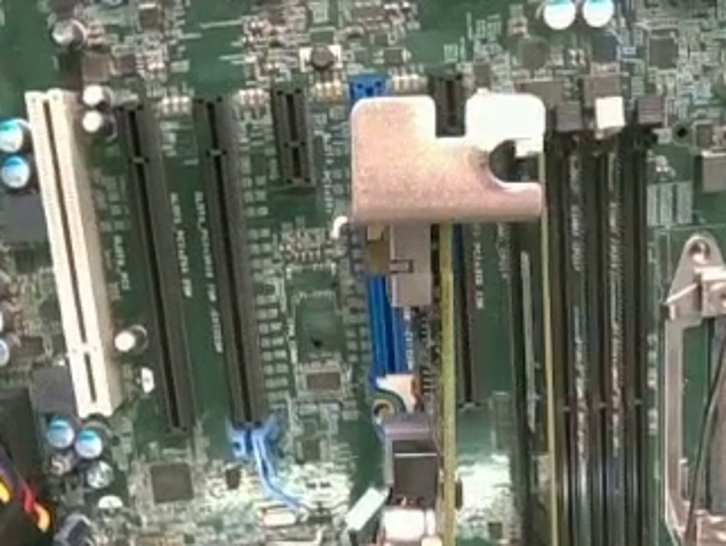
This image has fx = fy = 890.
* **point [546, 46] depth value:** 23.9 centimeters
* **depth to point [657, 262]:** 24.8 centimeters
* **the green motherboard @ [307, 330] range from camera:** 24.9 centimeters
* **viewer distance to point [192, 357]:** 24.9 centimeters
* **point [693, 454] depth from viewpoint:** 25.4 centimeters
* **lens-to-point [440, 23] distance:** 23.8 centimeters
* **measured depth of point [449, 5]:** 23.8 centimeters
